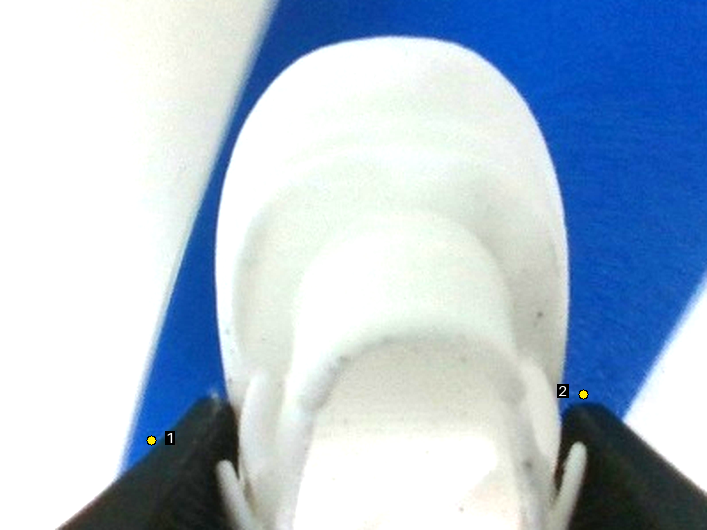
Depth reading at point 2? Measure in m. 0.168
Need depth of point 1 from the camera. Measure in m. 0.184
